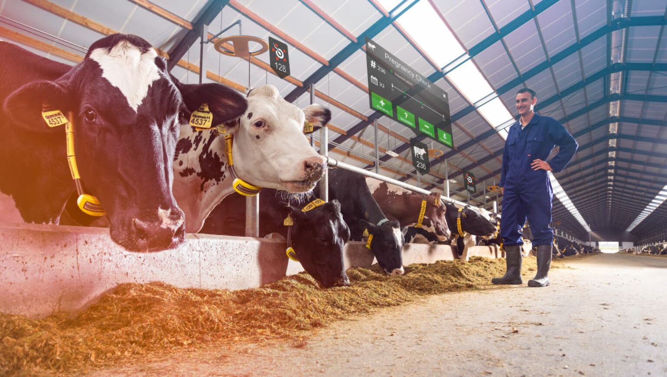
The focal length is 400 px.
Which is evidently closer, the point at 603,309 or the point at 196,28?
the point at 603,309

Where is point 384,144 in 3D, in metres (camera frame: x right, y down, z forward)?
(2.14, -1.84, 16.81)

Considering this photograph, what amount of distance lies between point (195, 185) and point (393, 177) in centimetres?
1734

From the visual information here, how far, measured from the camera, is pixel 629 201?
132 feet

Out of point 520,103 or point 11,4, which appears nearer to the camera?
point 520,103

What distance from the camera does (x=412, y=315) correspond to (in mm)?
2072

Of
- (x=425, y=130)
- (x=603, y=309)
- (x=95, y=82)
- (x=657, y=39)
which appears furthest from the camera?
(x=657, y=39)

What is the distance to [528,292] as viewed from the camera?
304 centimetres

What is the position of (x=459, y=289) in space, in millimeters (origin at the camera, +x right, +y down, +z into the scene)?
(1067, 856, 3389)

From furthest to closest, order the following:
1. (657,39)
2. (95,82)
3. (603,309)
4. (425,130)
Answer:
(657,39) → (425,130) → (603,309) → (95,82)

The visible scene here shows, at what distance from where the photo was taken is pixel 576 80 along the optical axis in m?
15.9

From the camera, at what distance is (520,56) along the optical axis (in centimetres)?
1295

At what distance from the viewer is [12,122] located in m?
1.73

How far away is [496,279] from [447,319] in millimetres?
2123

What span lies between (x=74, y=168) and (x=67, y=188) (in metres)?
0.35

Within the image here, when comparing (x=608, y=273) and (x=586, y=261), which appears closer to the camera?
(x=608, y=273)

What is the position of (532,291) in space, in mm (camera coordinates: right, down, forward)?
(1537, 800, 3100)

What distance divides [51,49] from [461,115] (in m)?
12.9

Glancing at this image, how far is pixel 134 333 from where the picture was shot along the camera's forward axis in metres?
1.42

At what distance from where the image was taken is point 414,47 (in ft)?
35.9

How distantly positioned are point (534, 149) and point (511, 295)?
162 centimetres

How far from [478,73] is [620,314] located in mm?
12417

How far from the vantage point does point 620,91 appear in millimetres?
16812
